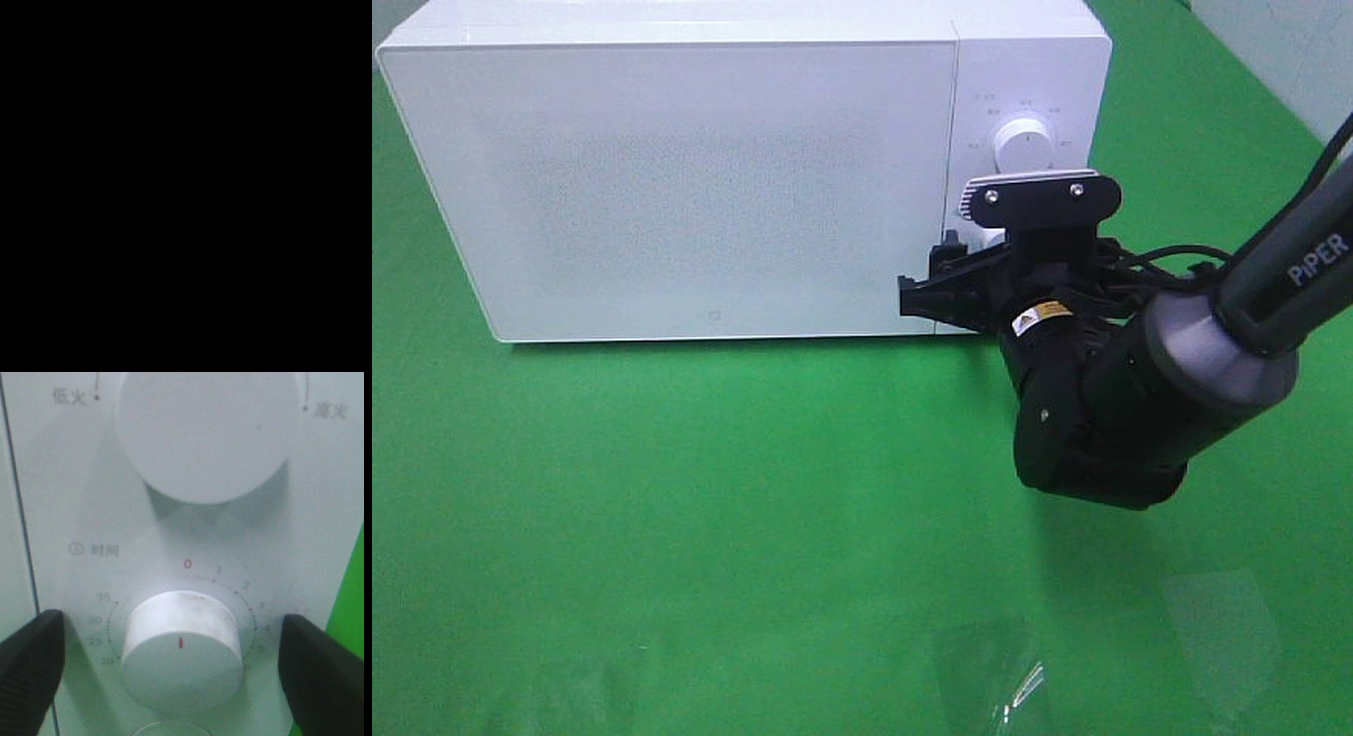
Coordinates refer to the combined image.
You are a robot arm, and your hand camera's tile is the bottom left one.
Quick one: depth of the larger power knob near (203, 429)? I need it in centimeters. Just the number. 7.5
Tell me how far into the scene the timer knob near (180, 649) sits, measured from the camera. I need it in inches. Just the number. 4.2
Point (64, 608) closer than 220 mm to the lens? yes
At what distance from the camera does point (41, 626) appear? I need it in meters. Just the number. 0.100
